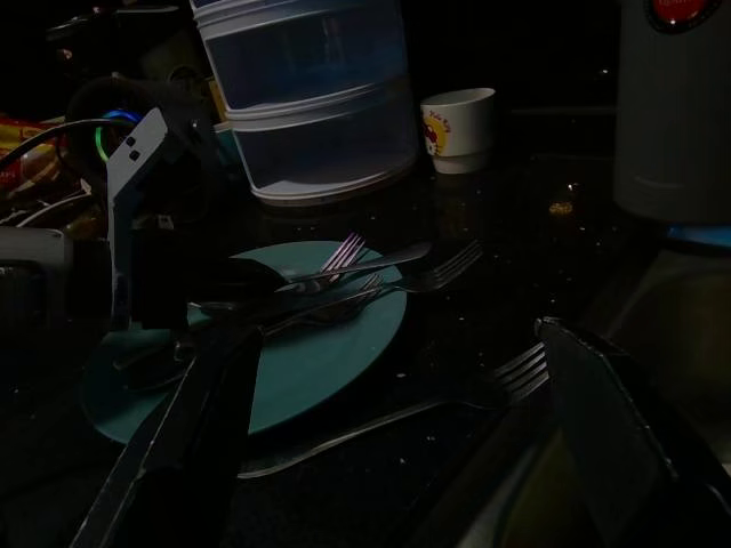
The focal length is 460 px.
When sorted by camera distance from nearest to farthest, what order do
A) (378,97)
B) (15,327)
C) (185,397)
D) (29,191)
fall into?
1. (185,397)
2. (15,327)
3. (378,97)
4. (29,191)

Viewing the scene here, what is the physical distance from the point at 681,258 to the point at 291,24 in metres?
0.410

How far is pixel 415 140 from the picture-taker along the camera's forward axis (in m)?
0.561

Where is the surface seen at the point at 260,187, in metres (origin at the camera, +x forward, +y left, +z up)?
(0.577, 0.131, 0.098)

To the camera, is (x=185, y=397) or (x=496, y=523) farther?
(x=496, y=523)

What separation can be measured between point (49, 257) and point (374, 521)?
0.219 metres

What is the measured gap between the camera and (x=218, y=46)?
480 millimetres

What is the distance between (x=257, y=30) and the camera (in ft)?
1.470

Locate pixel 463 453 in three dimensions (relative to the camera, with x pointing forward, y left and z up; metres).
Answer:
(0.215, -0.046, -0.089)

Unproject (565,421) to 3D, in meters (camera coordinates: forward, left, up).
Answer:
(0.095, -0.042, -0.033)

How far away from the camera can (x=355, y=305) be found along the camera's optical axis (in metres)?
0.314

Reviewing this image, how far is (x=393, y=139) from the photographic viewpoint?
54.9 cm

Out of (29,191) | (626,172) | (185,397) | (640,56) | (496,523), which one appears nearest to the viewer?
(185,397)

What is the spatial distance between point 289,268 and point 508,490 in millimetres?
230

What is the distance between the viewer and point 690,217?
330 millimetres

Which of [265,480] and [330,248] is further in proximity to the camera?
[330,248]

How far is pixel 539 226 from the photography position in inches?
15.29

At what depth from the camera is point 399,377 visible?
0.852 feet

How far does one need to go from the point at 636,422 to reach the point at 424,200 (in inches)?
16.93

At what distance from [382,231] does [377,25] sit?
0.233 meters

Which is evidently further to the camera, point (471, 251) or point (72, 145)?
point (72, 145)

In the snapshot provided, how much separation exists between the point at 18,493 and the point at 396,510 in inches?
7.97

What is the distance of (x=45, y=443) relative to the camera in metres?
0.271
